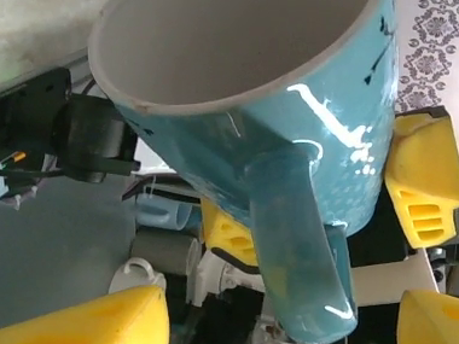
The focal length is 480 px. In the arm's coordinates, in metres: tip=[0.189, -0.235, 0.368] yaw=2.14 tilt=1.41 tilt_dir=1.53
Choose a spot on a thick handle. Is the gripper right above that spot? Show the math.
Thick handle: at (304, 270)
Going straight down, the gripper lands at: (283, 310)
Offset right in the picture ≈ 0.007 m
Offset up in the picture ≈ 0.002 m
Picture right, in the arm's axes = (cos(yaw), sin(yaw)) = (cos(2.14), sin(2.14)) = (-0.539, 0.842)
Picture up, in the arm's axes = (-sin(yaw), cos(yaw)) = (-0.842, -0.539)
Move = offset right × picture right + offset up × picture up = 0.007 × (-0.539, 0.842) + 0.002 × (-0.842, -0.539) = (-0.005, 0.005) m
New position = tip + move = (0.189, -0.235) + (-0.005, 0.005) = (0.184, -0.230) m
Distance to move = √((-0.005)² + 0.005²) = 0.007 m
Lined up (within 0.02 m)? 0.007 < 0.02, so yes
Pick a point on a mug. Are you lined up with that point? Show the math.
Mug: at (243, 51)
Going straight down, the gripper lands at: (283, 310)
Offset right in the picture ≈ 0.080 m (measured in the arm's xy plane; from this camera angle, the point appears left of the landing spot)
Offset up in the picture ≈ -0.024 m (measured in the arm's xy plane; from this camera angle, the point appears above the landing spot)
Picture right, in the arm's axes = (cos(yaw), sin(yaw)) = (cos(2.14), sin(2.14)) = (-0.539, 0.842)
Picture up, in the arm's axes = (-sin(yaw), cos(yaw)) = (-0.842, -0.539)
Move = offset right × picture right + offset up × picture up = 0.080 × (-0.539, 0.842) + (-0.024) × (-0.842, -0.539) = (-0.023, 0.080) m
New position = tip + move = (0.189, -0.235) + (-0.023, 0.080) = (0.166, -0.155) m
Distance to move = √((-0.023)² + 0.080²) = 0.083 m
Lined up (within 0.02 m)? 0.083 ≥ 0.02, so no
